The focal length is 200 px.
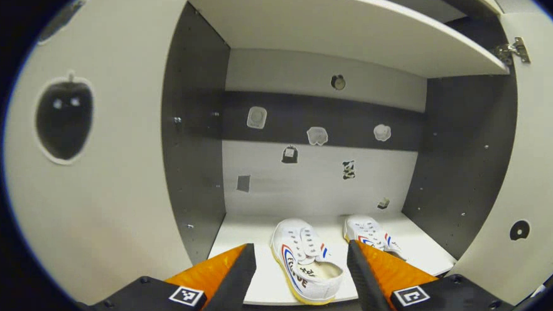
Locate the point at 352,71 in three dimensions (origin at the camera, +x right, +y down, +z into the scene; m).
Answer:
(0.168, -0.220, 0.398)

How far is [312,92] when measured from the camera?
0.41 meters

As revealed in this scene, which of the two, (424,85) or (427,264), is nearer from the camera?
(427,264)

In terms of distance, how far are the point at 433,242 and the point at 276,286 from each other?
388 mm

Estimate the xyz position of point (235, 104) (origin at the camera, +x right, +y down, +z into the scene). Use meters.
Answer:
(-0.092, -0.126, 0.424)

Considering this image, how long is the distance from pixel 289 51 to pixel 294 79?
0.251 ft

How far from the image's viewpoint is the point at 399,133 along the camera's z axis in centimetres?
43.9

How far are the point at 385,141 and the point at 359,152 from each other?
0.261 feet

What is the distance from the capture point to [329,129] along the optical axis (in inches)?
17.31

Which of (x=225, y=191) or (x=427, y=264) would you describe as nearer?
(x=427, y=264)

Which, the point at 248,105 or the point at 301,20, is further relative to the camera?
the point at 248,105

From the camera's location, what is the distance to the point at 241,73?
1.329ft

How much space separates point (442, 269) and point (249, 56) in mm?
669

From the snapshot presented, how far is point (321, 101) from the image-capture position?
421 mm

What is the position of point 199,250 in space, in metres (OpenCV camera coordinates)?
(-0.135, 0.178, 0.286)

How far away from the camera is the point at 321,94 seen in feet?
1.37

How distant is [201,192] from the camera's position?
319 mm

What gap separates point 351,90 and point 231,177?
1.192 feet

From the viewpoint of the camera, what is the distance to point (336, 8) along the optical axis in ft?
0.54

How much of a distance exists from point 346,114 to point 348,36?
0.697 ft

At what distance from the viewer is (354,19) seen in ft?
0.61
